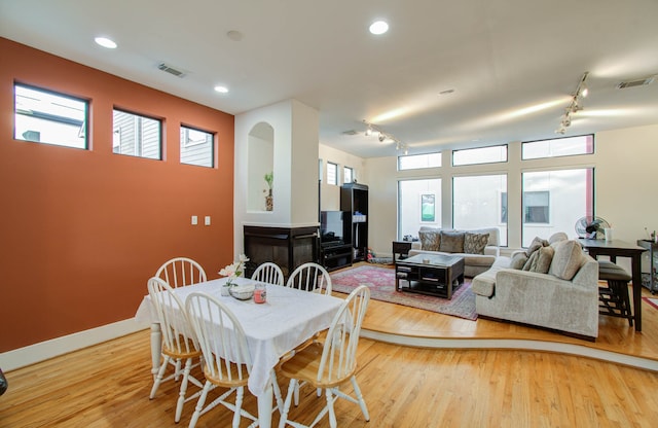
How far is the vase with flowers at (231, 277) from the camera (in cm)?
235.9
